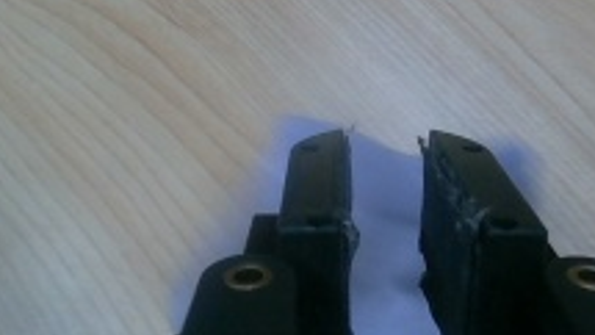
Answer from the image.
### I'd like the distance from the camera to the spot at (433, 20).
20.7 centimeters

### What's the distance from my viewpoint to the spot at (95, 228)?
19.0 centimeters

### Guess how far the spot at (546, 114) is from the lens.
18.7 centimeters

### Is the camera more than 30 centimeters away from the spot at (181, 211)?
No

### What's the camera depth reading for the spot at (588, 131)?
18.3 centimeters

### what depth is the spot at (178, 325) at
17.4 centimeters

